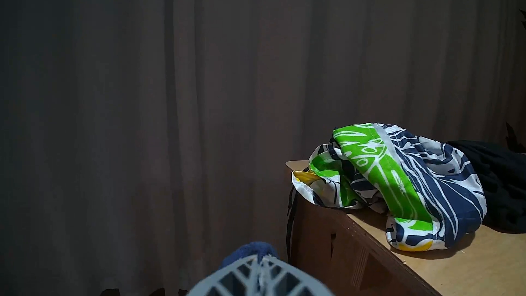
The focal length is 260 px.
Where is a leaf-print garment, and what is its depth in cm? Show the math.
Pixel: (380, 167)
Edges: (325, 144), (478, 226)
Size in pixels = sqrt((478 - 325)^2 + (226 - 144)^2) = 174 px
True size ≈ 17.0 cm
Distance from the camera = focal length * true size / size in pixels = 260 * 17.0 / 174 = 25.4 cm
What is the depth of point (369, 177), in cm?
25.2
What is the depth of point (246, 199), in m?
1.071
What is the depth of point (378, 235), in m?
0.244
